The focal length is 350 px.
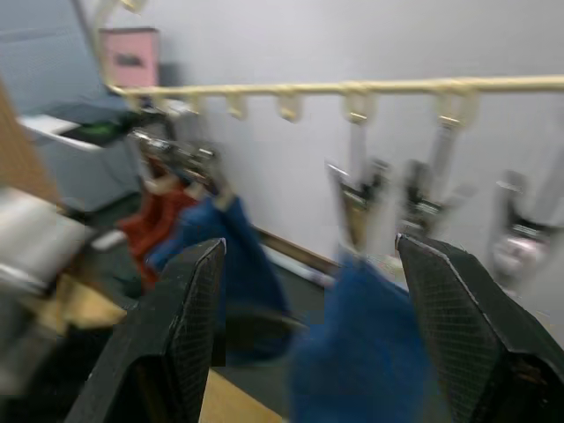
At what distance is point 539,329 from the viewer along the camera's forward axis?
62mm

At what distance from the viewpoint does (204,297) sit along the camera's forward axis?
8.1 centimetres

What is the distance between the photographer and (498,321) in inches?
2.43

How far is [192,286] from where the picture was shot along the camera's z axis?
0.074 metres

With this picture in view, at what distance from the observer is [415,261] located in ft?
0.303

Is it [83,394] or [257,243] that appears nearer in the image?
[83,394]

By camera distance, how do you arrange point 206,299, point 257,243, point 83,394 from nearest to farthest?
1. point 83,394
2. point 206,299
3. point 257,243

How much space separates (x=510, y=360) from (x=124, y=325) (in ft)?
0.231

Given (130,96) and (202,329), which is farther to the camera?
(130,96)

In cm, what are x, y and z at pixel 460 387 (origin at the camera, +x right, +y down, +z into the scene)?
(3.7, 3.7, 6.8)

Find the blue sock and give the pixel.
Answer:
[361,352]

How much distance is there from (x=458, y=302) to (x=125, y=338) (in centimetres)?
6.6

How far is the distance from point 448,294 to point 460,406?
0.072ft

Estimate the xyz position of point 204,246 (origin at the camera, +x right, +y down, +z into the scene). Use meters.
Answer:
(-0.021, 0.011, 0.095)

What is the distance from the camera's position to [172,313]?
6.6 cm

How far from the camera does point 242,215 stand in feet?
0.805

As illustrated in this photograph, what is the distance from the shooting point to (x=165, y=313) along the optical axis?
6.6 cm

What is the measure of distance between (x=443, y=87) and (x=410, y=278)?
14.7 centimetres
